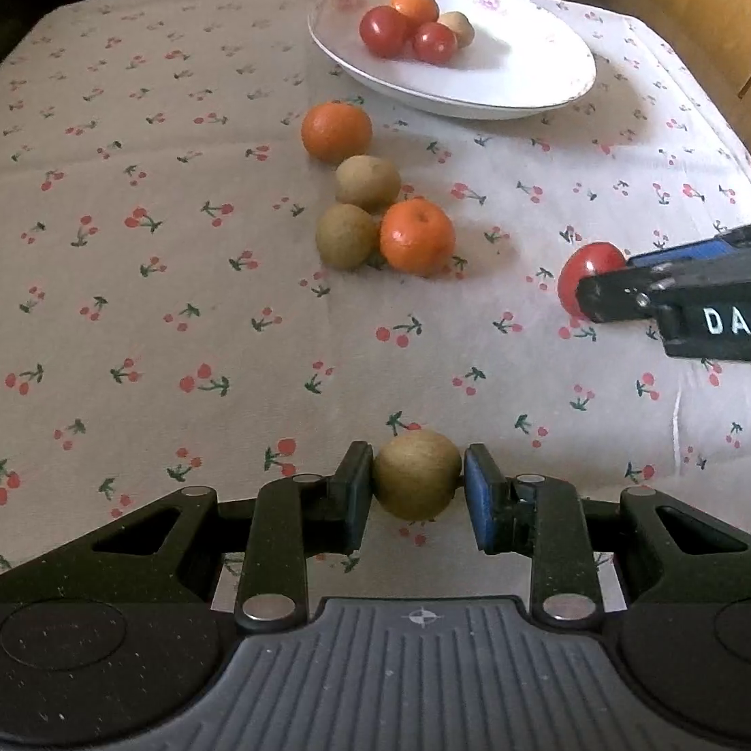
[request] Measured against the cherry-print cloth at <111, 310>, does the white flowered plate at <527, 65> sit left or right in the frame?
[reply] right
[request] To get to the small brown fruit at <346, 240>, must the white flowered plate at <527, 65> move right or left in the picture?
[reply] left
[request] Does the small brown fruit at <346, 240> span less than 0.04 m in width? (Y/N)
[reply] Y.
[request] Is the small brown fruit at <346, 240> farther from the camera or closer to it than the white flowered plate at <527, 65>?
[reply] closer
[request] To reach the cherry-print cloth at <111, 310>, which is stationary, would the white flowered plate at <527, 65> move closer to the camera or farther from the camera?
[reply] closer
